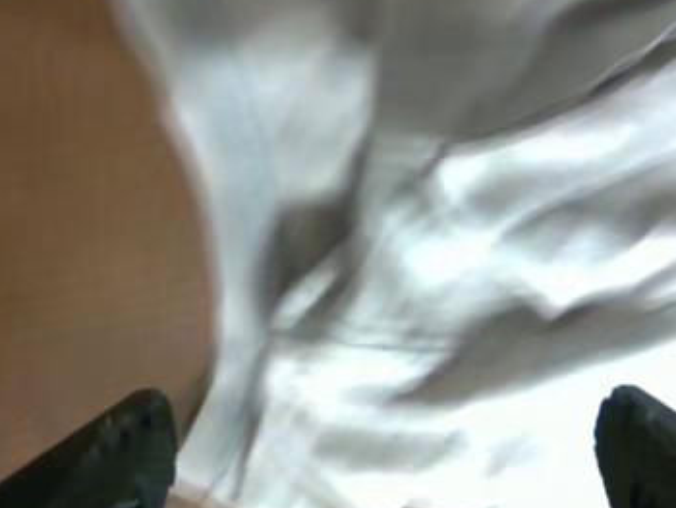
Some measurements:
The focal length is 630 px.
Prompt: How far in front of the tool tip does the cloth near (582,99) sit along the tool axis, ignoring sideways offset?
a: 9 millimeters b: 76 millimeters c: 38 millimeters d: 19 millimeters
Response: b

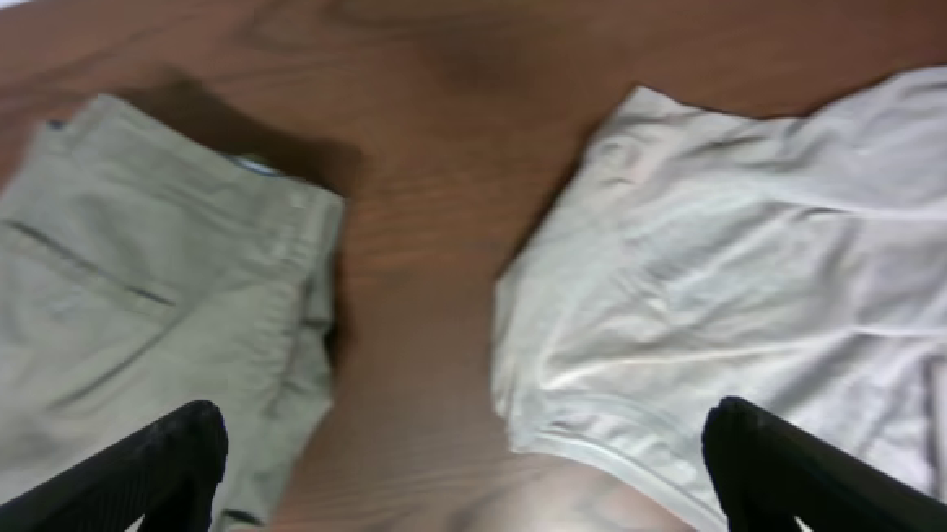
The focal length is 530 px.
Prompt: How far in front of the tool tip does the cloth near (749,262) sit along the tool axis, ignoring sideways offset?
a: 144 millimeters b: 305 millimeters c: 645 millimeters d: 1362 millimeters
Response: b

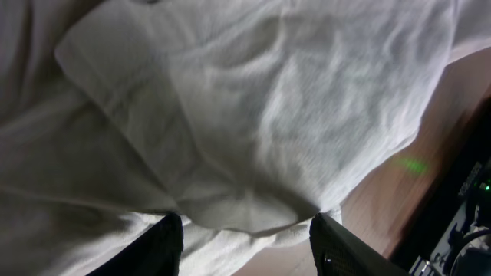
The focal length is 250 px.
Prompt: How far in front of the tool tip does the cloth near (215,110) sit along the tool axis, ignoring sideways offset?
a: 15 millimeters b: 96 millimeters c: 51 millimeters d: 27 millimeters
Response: c

